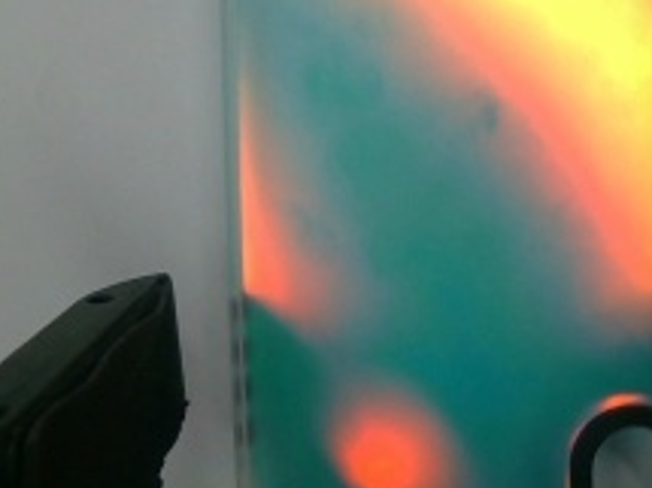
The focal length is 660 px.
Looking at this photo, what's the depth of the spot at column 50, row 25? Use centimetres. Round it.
12 cm
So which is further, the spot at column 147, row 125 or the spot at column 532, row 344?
The spot at column 147, row 125
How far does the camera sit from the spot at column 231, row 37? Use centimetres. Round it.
12 cm
